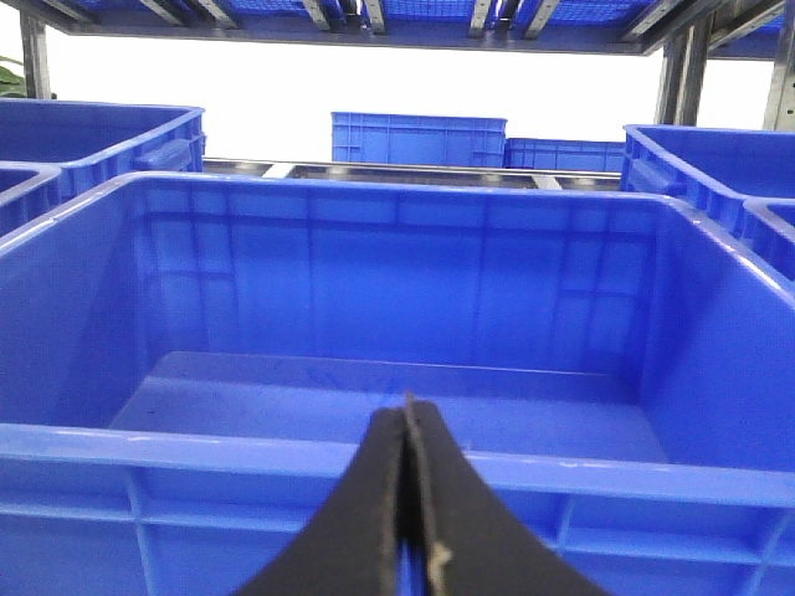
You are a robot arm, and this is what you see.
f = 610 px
**My fingers vs the empty blue crate @ x=373, y=460: how far apart, left to right (centimeters)?**
left by 0.6 centimetres

